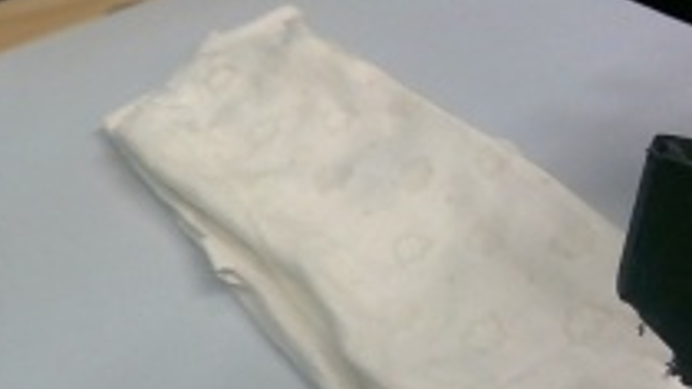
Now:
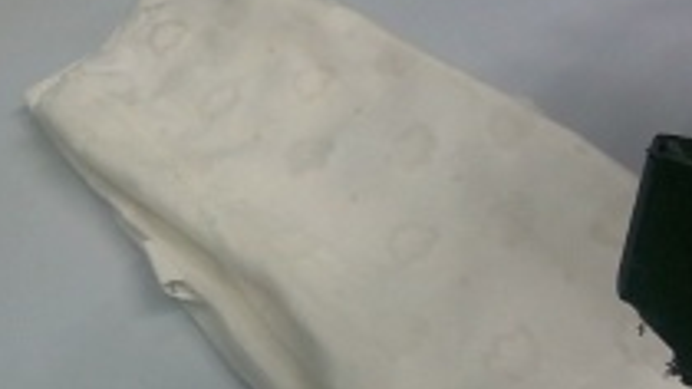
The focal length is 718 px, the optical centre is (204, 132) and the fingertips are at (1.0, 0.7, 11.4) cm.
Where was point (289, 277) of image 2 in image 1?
[315, 269]
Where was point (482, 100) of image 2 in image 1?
[471, 140]
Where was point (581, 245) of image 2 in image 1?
[542, 255]
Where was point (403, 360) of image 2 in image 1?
[400, 334]
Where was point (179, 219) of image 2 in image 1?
[230, 222]
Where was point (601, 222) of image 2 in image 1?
[558, 238]
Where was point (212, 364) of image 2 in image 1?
[251, 333]
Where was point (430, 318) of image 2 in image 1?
[422, 304]
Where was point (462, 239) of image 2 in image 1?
[451, 247]
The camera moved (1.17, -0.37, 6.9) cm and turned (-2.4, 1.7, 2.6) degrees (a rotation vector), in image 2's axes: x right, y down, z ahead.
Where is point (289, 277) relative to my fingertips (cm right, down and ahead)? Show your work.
In image 1: (315, 269)
Lens distortion: small
With the camera's turn undone = (315, 269) rotated by (2.4, -1.7, -2.6) degrees = (298, 233)
Disparity in y = 233 - 277 = -44 px
Pixels from centre = 233 - 132 = 101 px
Depth = (focal length × move down - pixels from centre × move ahead) / disparity = (718 × (-0.37) - 101 × 6.9) / (-44) = (-265.66 - 696.9) / (-44) = -962.56 / (-44) = 21.9 cm
Right of the camera = (x - centre x) × depth / focal length = (289 - 204) × 21.9 / 718 = 2.6 cm
Down from the camera = (y - centre y) × depth / focal length = (277 - 132) × 21.9 / 718 = 4.4 cm
Offset = (right, down, depth) - fingertips = (2.6, 4.4, 21.9) - (1.0, 0.7, 11.4) = (1.6, 3.7, 10.5) cm
Between the fingers? no
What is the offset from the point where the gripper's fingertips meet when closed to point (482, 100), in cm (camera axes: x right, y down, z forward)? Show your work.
In image 1: (471, 140)
Lens distortion: small
With the camera's turn undone = (471, 140) rotated by (2.4, -1.7, -2.6) degrees = (447, 98)
Disparity in x = 447 - 482 = -35 px
Pixels from centre = 447 - 204 = 243 px
Depth = (focal length × move right - pixels from centre × move ahead) / disparity = (718 × 1.17 - 243 × 6.9) / (-35) = (840.06 - 1676.7) / (-35) = -836.64 / (-35) = 23.9 cm
Right of the camera = (x - centre x) × depth / focal length = (482 - 204) × 23.9 / 718 = 9.3 cm
Down from the camera = (y - centre y) × depth / focal length = (100 - 132) × 23.9 / 718 = -1.1 cm
Offset = (right, down, depth) - fingertips = (9.3, -1.1, 23.9) - (1.0, 0.7, 11.4) = (8.3, -1.8, 12.5) cm
Between the fingers? no
